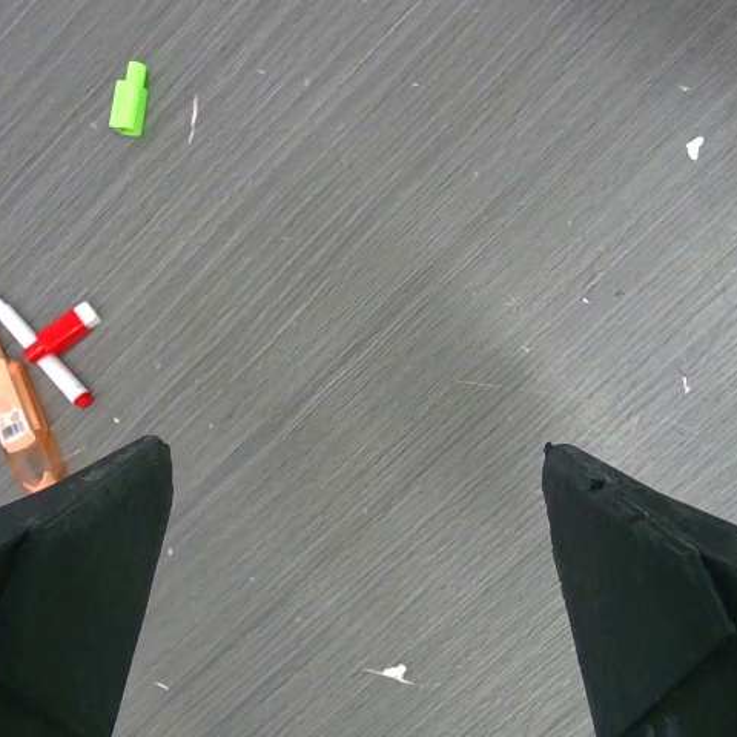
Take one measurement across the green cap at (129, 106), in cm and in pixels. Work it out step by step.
Physical size ≈ 3.8 cm
Edge pixels: (124, 134), (137, 62)
Size in the image = √((137 - 124)² + (134 - 62)²) = 73 px
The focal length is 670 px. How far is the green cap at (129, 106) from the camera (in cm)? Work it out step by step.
Distance from the camera = focal length × physical size / size in the image = 670 × 3.8 / 73 = 34.9 cm
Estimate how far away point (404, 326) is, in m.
0.317
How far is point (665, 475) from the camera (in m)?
0.296
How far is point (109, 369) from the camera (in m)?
0.344
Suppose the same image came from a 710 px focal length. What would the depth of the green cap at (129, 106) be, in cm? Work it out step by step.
Distance from the camera = focal length × physical size / size in the image = 710 × 3.8 / 73 = 37.0 cm
